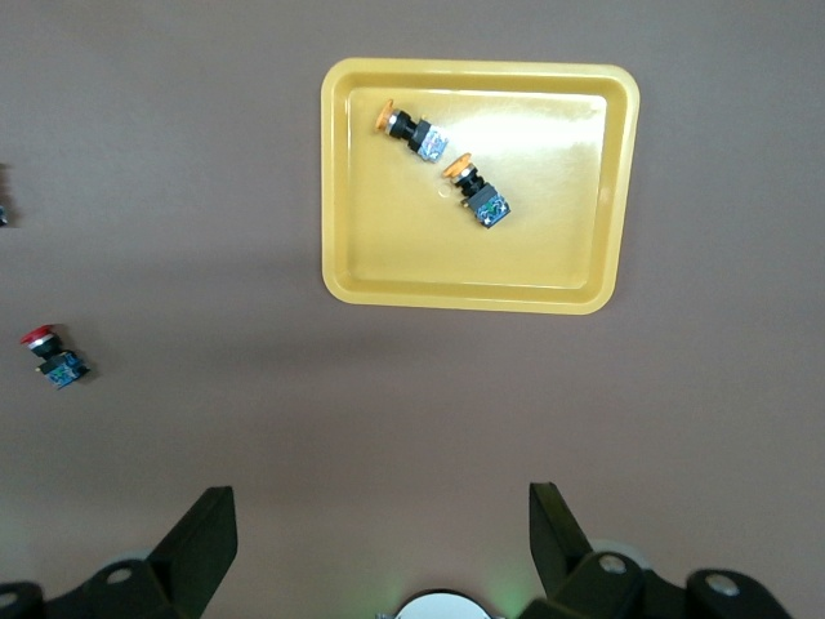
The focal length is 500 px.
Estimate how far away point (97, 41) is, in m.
0.555
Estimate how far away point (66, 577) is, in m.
0.740
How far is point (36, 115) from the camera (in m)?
0.577
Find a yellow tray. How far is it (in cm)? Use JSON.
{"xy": [548, 129], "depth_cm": 54.9}
